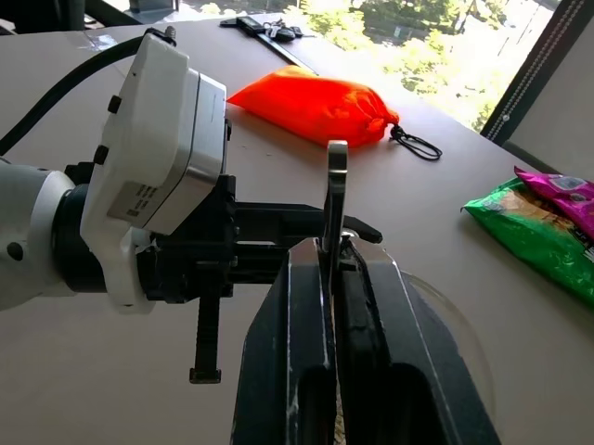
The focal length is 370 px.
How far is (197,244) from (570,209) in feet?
1.361

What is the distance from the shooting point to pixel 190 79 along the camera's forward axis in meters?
0.123

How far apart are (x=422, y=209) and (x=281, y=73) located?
23.8 cm

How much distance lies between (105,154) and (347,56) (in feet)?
2.108

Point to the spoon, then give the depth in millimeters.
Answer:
(336, 198), 75 millimeters

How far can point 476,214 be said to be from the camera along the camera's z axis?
0.403m

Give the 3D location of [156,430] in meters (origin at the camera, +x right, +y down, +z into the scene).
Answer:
(-0.081, 0.115, 0.212)

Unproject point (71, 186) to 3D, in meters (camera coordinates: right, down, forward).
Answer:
(-0.104, -0.021, 0.168)

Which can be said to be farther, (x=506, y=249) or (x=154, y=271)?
(x=506, y=249)

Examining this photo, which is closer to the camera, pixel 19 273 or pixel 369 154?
pixel 19 273

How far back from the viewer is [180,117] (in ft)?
0.374

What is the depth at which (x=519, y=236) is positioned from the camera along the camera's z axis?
385 mm

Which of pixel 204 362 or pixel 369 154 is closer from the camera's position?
pixel 204 362

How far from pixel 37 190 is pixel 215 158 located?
8.4cm

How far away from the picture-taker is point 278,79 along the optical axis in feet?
1.451

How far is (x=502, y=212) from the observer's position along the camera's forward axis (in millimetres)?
392

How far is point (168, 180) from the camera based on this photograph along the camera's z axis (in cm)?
11.4

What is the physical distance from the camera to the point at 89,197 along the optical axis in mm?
129
